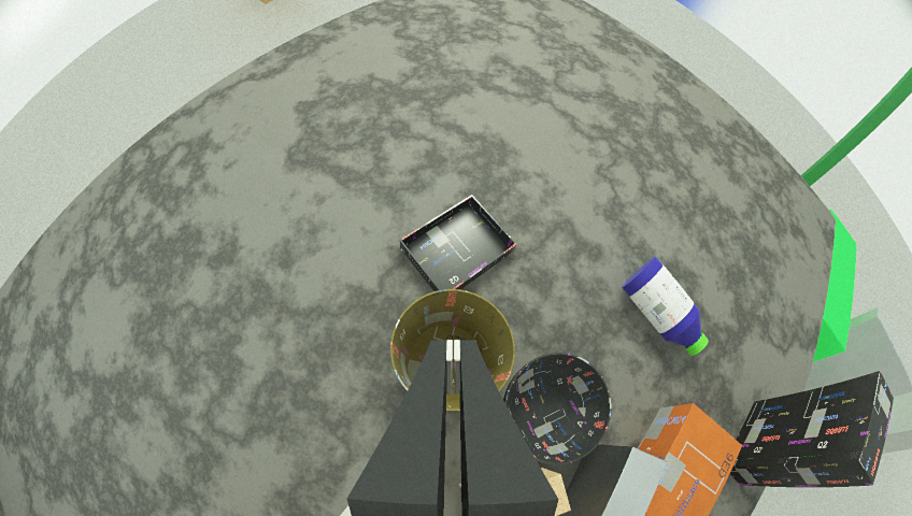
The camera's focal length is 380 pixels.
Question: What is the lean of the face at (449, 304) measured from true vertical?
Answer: around 7°

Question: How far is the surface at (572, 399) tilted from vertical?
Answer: around 49°

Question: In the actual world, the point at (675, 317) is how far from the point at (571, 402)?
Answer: around 160 mm

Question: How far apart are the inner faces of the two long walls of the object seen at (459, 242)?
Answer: around 81 mm

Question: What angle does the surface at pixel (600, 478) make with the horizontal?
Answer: around 90°

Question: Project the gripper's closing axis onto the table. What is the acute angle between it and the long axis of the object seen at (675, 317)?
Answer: around 52°

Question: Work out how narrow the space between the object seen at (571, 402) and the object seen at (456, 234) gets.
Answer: around 113 mm

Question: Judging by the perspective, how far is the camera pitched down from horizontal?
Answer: around 65°

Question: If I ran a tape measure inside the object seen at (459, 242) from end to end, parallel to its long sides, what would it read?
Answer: around 106 mm

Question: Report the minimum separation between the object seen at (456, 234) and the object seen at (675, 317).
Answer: around 144 mm

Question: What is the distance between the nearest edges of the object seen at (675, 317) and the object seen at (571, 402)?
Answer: around 115 mm

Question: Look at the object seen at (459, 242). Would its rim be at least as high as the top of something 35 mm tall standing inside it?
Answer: nope

